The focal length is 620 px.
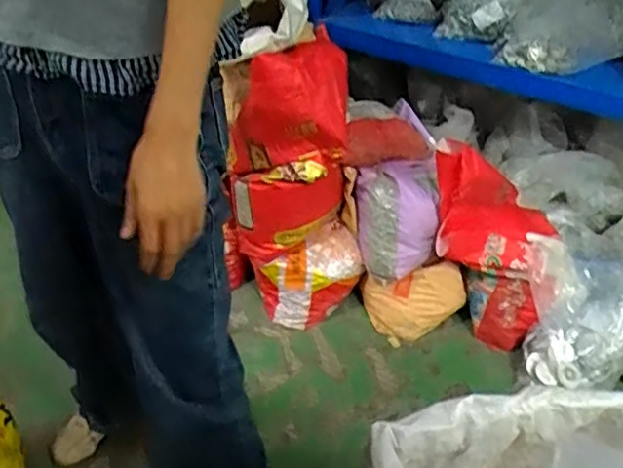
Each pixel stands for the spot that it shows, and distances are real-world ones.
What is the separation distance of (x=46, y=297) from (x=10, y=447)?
25.5 centimetres

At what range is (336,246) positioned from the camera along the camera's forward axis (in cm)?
150.9

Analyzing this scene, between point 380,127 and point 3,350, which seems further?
point 380,127

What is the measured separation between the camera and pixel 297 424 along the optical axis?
4.263 feet

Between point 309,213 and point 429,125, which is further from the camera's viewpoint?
point 429,125

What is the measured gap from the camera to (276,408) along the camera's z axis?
1.290 metres

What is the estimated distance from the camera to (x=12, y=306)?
1.277 m

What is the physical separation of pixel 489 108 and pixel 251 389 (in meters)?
0.966

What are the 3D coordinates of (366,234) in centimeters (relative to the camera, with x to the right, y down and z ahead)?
(13.0, 0.1, 147.5)

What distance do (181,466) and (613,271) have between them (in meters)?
1.096

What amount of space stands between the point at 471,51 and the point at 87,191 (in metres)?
1.057

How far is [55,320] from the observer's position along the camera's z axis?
3.703 ft

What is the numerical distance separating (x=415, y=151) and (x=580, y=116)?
0.423 metres

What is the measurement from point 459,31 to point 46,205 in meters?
1.088

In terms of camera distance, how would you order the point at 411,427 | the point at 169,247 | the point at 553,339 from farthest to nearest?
the point at 553,339
the point at 411,427
the point at 169,247

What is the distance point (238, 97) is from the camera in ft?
4.393

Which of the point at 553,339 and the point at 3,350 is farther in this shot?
the point at 553,339

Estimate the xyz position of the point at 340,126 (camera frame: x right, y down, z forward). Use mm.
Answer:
(63, -232, 1330)

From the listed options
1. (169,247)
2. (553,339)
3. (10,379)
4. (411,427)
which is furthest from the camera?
(553,339)

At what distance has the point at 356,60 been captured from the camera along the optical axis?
1626 mm

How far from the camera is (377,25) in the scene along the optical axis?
1.609m

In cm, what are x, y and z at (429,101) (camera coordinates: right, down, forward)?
(32.5, -36.3, 169.8)

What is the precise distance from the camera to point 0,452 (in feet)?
3.312
